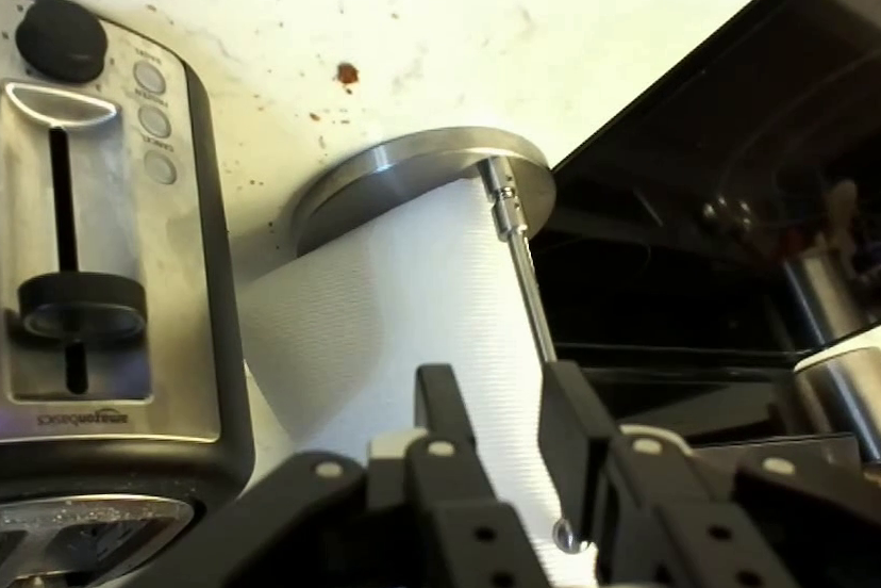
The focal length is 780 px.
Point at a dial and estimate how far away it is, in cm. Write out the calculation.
Location: (62, 39)
Opposite edges: (50, 77), (75, 4)
Size in pixels = √((75 - 50)² + (77 - 4)²) = 77 px
Physical size ≈ 2.7 cm
Distance = focal length · physical size / size in pixels = 780 · 2.7 / 77 = 27.4 cm
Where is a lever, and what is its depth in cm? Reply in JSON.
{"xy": [83, 306], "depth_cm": 21.9}
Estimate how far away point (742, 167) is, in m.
1.06
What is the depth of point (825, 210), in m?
1.21
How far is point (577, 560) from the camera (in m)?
0.38
